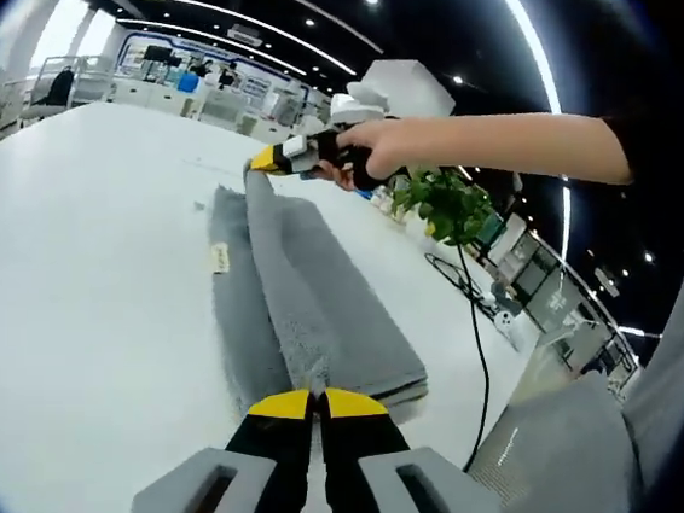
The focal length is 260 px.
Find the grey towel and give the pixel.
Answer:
(300, 305)

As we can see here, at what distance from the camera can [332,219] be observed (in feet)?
1.824

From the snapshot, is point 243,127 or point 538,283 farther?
point 538,283

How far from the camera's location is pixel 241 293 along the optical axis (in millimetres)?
210

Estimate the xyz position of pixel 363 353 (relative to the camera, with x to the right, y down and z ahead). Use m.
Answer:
(0.019, 0.083, 0.210)

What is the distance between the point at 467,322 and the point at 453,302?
0.074 metres

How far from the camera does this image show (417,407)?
212 mm

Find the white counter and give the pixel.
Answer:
[82, 257]

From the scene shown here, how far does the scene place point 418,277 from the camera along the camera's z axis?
555mm

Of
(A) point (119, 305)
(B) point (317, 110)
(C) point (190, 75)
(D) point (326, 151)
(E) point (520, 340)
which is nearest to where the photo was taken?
(A) point (119, 305)

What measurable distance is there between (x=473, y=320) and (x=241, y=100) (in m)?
2.763

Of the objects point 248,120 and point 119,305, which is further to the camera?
point 248,120

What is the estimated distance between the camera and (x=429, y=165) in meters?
0.238

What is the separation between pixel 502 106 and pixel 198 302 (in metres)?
4.350

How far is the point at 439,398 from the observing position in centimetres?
23.9

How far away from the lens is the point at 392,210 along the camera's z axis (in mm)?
849

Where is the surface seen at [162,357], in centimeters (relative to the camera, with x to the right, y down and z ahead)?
(-11.3, 6.3, 12.4)

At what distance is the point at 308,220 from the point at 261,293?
20.0cm

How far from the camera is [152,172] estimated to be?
0.305 metres
